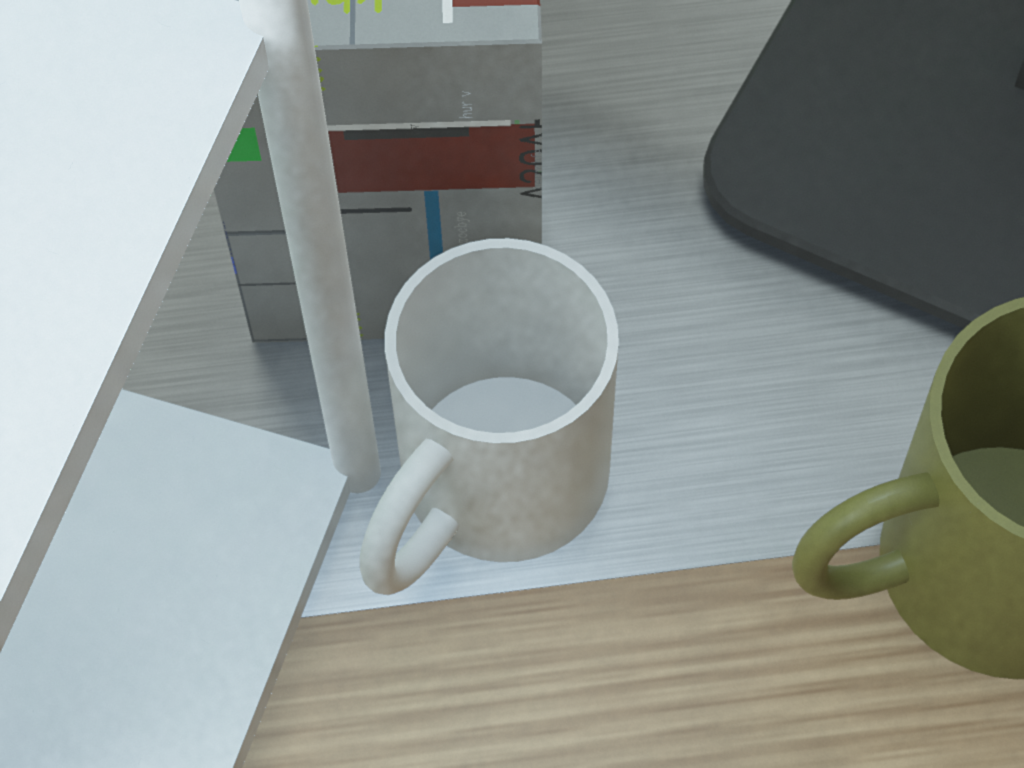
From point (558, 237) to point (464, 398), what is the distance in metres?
0.069

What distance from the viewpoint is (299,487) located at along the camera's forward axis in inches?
25.27

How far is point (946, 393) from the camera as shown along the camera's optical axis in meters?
0.594

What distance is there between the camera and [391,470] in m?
0.657

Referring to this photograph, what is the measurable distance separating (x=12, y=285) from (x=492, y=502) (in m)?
0.213

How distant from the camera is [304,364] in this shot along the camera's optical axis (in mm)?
675

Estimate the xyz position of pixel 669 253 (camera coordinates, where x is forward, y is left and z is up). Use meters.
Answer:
(0.693, -0.052, 0.043)

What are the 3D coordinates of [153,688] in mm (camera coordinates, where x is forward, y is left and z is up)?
(612, 105, -89)

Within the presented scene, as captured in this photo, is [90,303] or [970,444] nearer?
[90,303]

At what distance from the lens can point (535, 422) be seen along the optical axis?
65.9 cm

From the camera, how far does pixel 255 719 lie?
61.2cm

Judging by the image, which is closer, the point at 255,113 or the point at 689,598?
the point at 255,113

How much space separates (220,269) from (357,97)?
147mm

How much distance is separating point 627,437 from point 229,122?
0.249 meters

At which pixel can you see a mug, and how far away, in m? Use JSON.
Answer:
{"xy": [948, 528], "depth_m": 0.567}

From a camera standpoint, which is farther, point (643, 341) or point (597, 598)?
point (643, 341)

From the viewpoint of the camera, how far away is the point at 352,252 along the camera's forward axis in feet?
2.068

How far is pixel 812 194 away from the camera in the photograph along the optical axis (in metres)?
0.691
